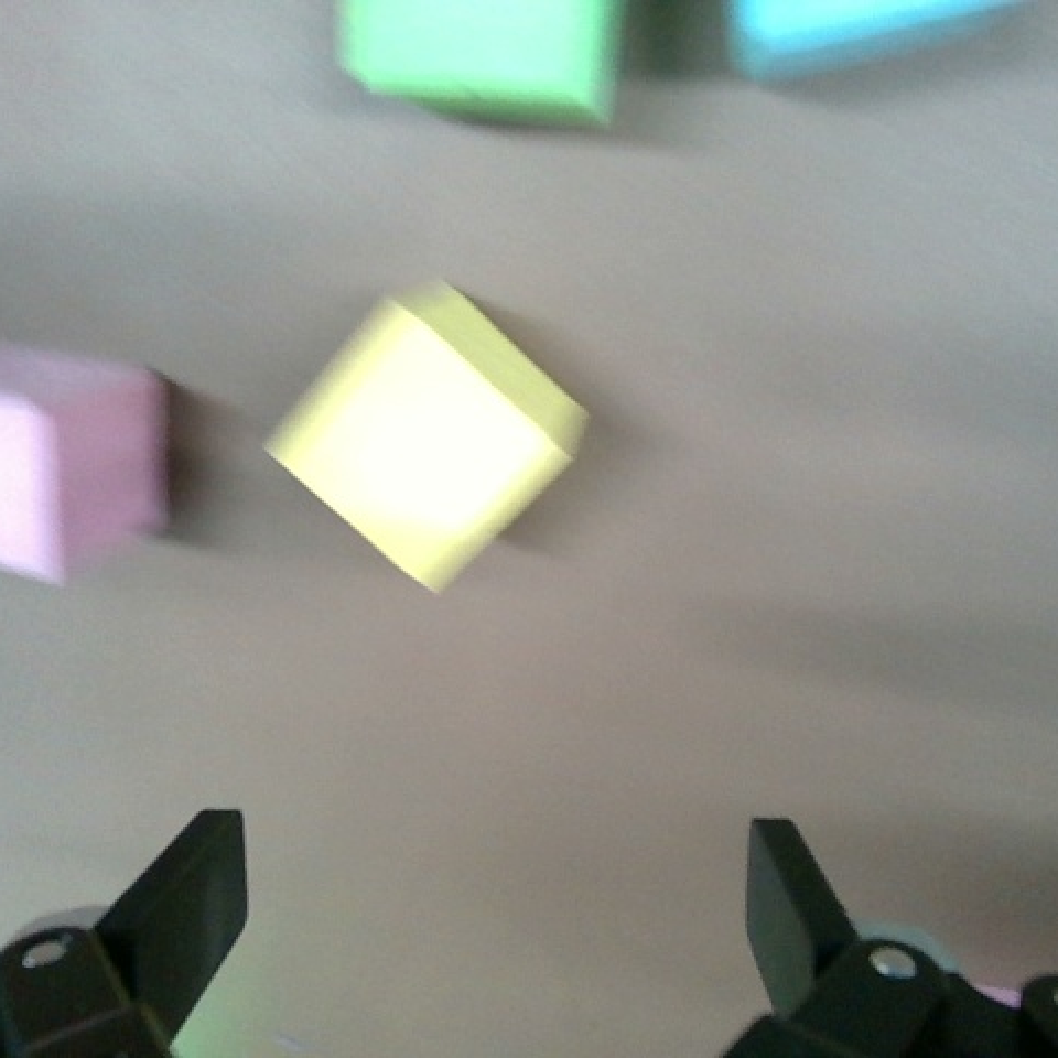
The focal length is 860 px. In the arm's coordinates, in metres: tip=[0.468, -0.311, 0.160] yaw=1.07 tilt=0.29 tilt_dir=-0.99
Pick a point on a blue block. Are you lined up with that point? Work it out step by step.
Blue block: at (781, 38)
Spot straight below the gripper: (583, 555)
Error right in the image ≈ 0.056 m
Error up in the image ≈ 0.158 m
Image right, in the arm's axes = (cos(yaw), sin(yaw)) = (cos(1.07), sin(1.07)) = (0.480, 0.877)
Image up, in the arm's axes = (-sin(yaw), cos(yaw)) = (-0.877, 0.480)
Move = error right × image right + error up × image up = 0.056 × (0.480, 0.877) + 0.158 × (-0.877, 0.480) = (-0.112, 0.125) m
Goal = tip + move = (0.468, -0.311) + (-0.112, 0.125) = (0.356, -0.186) m
Length of the move = √((-0.112)² + 0.125²) = 0.168 m
Lined up (within 0.02 m)? 0.168 ≥ 0.02, so no
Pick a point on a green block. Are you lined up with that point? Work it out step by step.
Green block: at (503, 60)
Spot straight below the gripper: (583, 555)
Error right in the image ≈ -0.012 m
Error up in the image ≈ 0.155 m
Image right, in the arm's axes = (cos(yaw), sin(yaw)) = (cos(1.07), sin(1.07)) = (0.480, 0.877)
Image up, in the arm's axes = (-sin(yaw), cos(yaw)) = (-0.877, 0.480)
Move = error right × image right + error up × image up = -0.012 × (0.480, 0.877) + 0.155 × (-0.877, 0.480) = (-0.142, 0.064) m
Goal = tip + move = (0.468, -0.311) + (-0.142, 0.064) = (0.326, -0.247) m
Length of the move = √((-0.142)² + 0.064²) = 0.156 m
Lined up (within 0.02 m)? 0.156 ≥ 0.02, so no
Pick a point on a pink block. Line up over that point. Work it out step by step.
Pink block: at (18, 461)
Spot straight below the gripper: (583, 555)
Error right in the image ≈ -0.174 m
Error up in the image ≈ 0.049 m
Image right, in the arm's axes = (cos(yaw), sin(yaw)) = (cos(1.07), sin(1.07)) = (0.480, 0.877)
Image up, in the arm's axes = (-sin(yaw), cos(yaw)) = (-0.877, 0.480)
Move = error right × image right + error up × image up = -0.174 × (0.480, 0.877) + 0.049 × (-0.877, 0.480) = (-0.126, -0.129) m
Goal = tip + move = (0.468, -0.311) + (-0.126, -0.129) = (0.342, -0.440) m
Length of the move = √((-0.126)² + (-0.129)²) = 0.180 m
Already lined up (within 0.02 m)? 0.180 ≥ 0.02, so no
